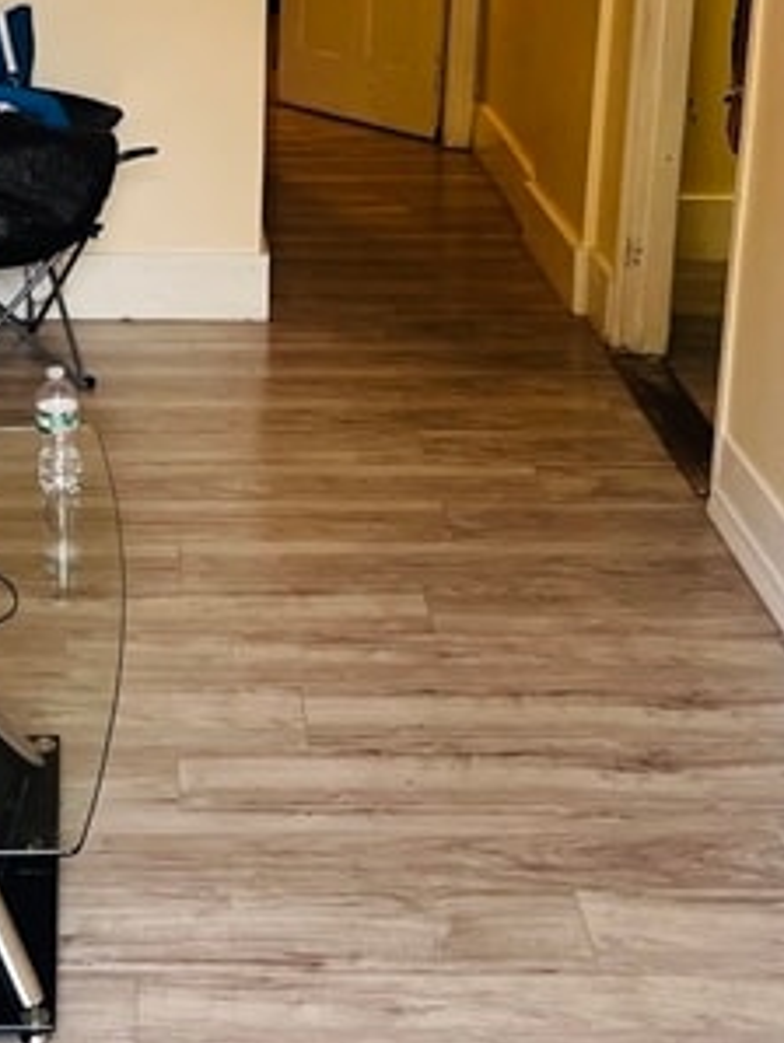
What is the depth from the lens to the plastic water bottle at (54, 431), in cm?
287.6
